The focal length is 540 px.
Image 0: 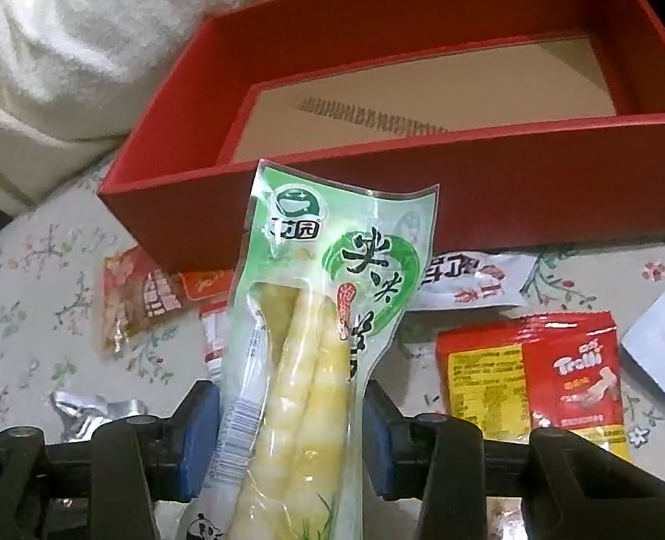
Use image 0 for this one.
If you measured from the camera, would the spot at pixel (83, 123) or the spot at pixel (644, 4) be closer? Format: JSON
{"value": "spot at pixel (644, 4)"}
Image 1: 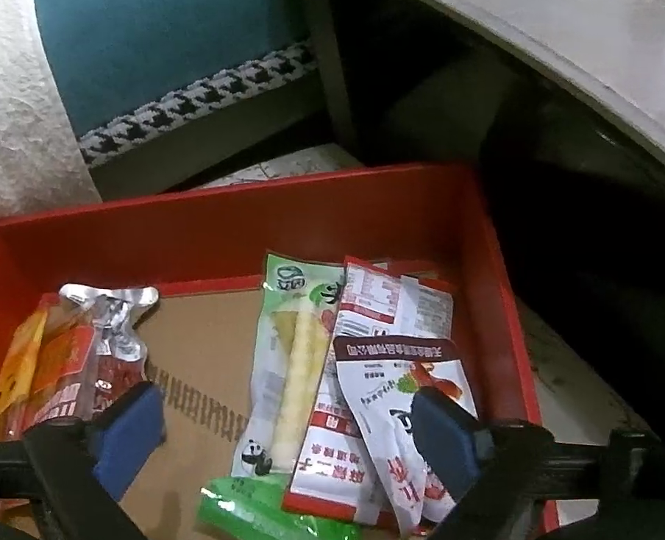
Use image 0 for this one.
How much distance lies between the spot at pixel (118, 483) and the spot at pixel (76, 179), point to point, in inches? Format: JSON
{"value_in": 16.4}
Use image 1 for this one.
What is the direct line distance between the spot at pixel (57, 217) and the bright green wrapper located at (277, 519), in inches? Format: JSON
{"value_in": 7.7}
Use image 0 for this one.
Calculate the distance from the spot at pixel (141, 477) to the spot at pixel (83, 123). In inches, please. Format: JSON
{"value_in": 14.7}
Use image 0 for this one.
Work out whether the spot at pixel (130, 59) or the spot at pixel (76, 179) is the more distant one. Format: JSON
{"value": "spot at pixel (76, 179)"}
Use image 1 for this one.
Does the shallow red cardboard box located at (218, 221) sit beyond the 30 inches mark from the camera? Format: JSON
{"value": false}
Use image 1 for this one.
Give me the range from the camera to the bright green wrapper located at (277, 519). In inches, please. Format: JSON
{"value_in": 7.9}
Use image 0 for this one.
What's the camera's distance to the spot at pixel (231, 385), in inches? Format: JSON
{"value_in": 5.3}
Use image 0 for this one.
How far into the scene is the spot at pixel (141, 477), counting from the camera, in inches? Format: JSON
{"value_in": 2.9}
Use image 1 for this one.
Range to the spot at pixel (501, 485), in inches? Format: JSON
{"value_in": 3.0}
